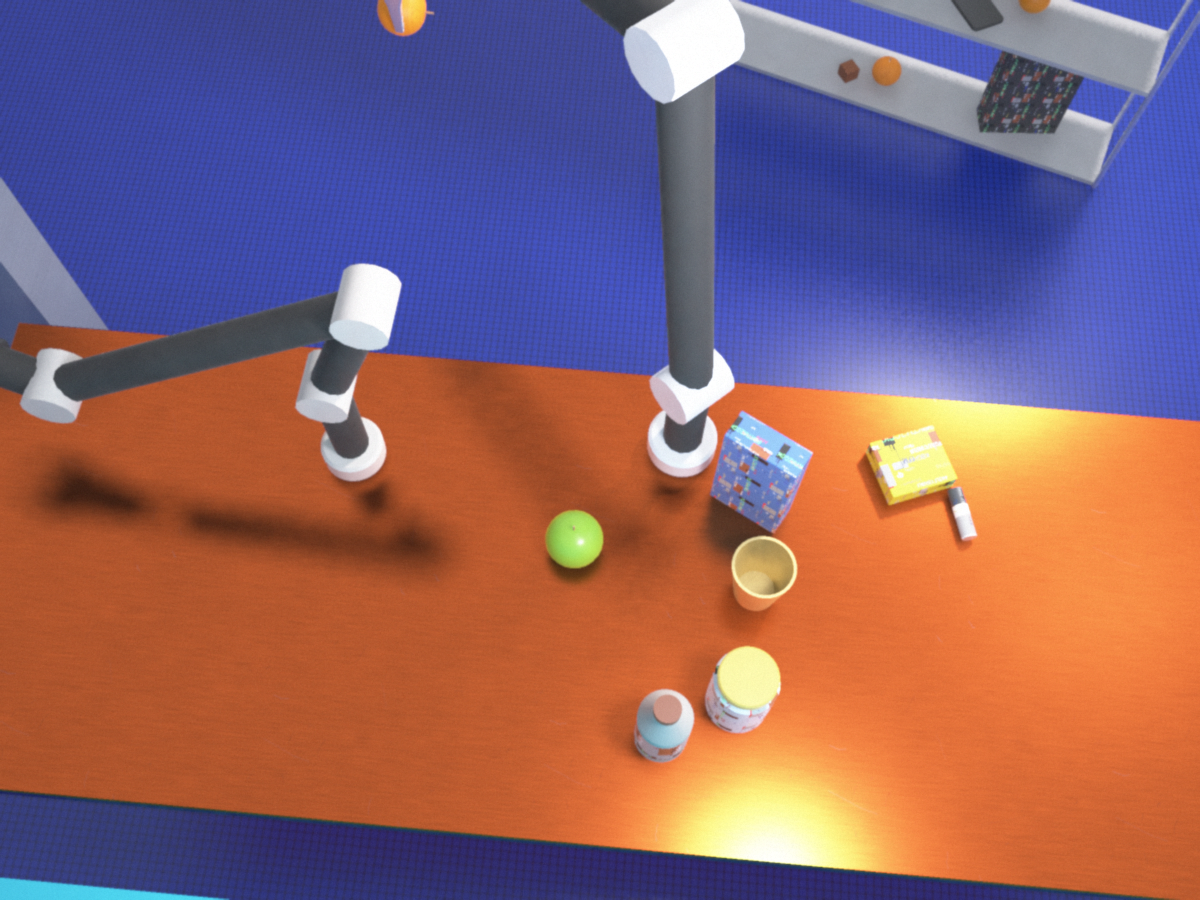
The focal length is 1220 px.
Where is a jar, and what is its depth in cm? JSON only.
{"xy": [742, 689], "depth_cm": 129.7}
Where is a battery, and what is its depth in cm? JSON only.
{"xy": [962, 513], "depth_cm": 149.6}
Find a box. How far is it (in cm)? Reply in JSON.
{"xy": [759, 471], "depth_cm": 138.4}
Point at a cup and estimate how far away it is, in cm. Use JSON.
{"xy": [762, 572], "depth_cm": 147.6}
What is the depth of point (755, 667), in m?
1.307
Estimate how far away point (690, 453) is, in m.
1.507
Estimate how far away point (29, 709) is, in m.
1.403
